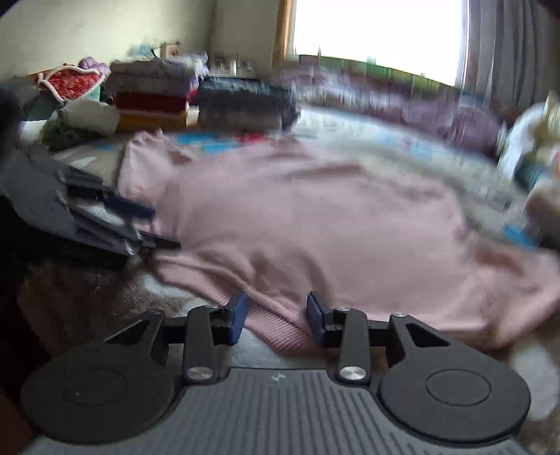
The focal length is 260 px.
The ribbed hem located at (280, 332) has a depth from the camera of 14 centimeters.
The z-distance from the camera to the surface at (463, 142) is 108 centimeters.
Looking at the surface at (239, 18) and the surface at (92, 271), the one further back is the surface at (239, 18).
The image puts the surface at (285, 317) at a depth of 15 centimeters.
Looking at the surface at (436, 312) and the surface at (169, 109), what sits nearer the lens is the surface at (436, 312).
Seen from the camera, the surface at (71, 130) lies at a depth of 41 centimeters.
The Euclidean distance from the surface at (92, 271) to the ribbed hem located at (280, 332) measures 15 centimeters.
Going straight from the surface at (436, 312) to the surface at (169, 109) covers 62 centimeters.
